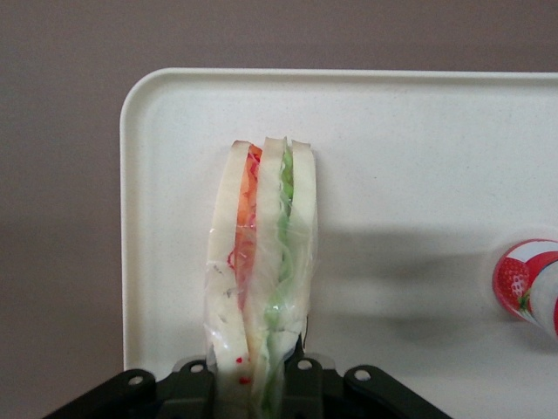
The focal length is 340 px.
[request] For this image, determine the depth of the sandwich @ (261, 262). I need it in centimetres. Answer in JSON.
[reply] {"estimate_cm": 12.8}
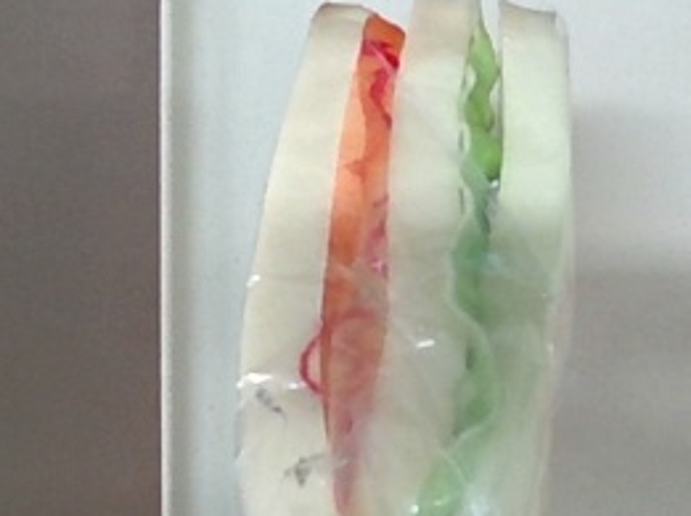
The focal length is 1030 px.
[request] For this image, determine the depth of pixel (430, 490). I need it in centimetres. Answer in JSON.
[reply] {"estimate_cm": 12.3}
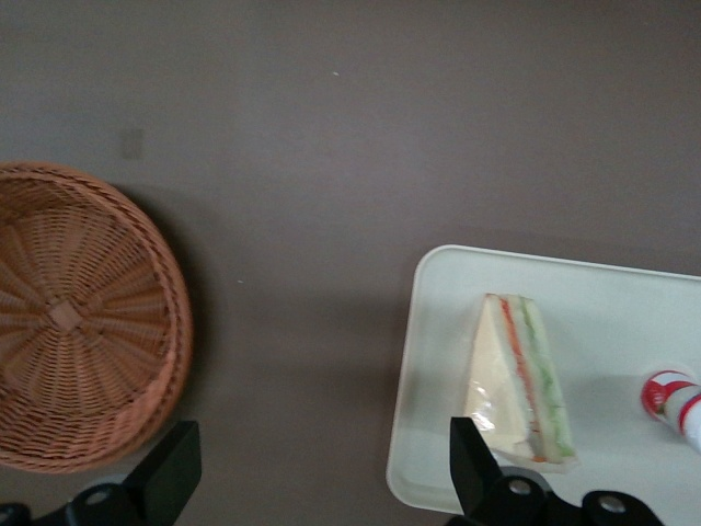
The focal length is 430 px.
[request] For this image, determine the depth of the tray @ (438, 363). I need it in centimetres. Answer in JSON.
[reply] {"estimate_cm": 41.7}
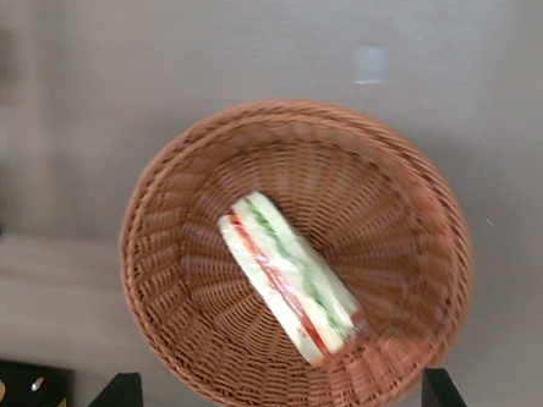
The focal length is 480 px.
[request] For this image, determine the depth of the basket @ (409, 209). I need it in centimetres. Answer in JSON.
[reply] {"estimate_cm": 40.8}
